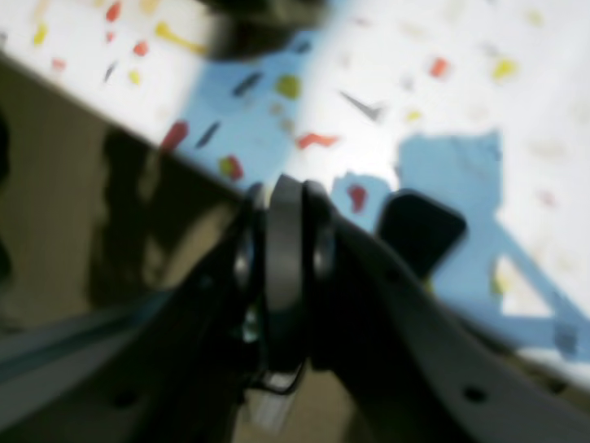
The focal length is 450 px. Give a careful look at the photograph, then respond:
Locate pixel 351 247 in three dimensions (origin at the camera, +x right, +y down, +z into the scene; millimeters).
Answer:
(11, 5, 90)

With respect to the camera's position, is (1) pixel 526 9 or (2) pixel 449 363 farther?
(1) pixel 526 9

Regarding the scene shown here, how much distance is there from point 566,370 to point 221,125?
0.18 meters

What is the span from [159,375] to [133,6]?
0.21 meters

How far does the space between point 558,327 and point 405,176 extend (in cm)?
8.6

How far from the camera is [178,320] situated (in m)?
0.07

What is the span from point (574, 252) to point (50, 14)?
274 mm

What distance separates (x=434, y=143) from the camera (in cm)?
18.6

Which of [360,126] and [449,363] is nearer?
[449,363]

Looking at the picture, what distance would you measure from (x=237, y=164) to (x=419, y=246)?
89 mm

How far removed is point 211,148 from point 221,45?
0.157 feet

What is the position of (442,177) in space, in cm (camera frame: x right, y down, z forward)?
(6.1, -1.9, 18.6)

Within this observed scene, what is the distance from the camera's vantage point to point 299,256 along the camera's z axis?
3.53 inches

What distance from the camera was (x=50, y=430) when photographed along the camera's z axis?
52mm

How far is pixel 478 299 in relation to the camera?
184 millimetres

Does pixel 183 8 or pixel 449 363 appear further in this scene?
pixel 183 8

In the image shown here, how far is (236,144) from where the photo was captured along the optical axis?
8.13 inches

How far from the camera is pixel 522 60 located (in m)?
0.18

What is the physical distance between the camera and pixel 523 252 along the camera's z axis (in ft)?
0.59

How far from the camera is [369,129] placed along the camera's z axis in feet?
0.63

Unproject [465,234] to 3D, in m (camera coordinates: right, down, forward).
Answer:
(0.070, 0.005, 0.184)
